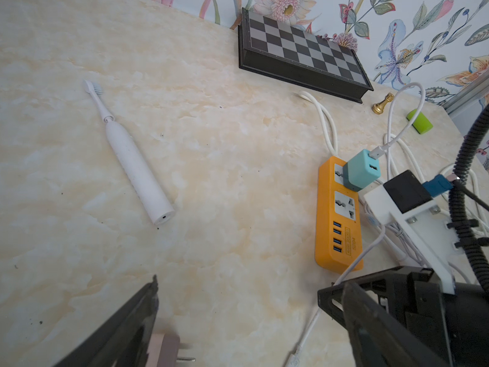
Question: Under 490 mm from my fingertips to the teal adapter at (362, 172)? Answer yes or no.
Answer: Yes.

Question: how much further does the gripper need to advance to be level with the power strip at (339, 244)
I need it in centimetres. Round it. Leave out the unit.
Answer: 13

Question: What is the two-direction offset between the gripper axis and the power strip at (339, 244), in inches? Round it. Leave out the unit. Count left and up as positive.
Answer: (-4, -4)

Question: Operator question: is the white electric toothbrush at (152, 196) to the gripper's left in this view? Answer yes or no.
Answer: Yes.

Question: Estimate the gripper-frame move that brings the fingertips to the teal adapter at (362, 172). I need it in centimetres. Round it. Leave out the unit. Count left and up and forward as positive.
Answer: (-15, -3, 19)

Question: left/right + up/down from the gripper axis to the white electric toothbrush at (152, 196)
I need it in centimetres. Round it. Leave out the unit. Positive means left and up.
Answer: (10, -3)

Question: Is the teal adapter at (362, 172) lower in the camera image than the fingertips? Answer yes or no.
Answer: No.

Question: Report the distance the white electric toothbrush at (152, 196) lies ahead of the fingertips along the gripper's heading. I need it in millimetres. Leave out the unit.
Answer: 125

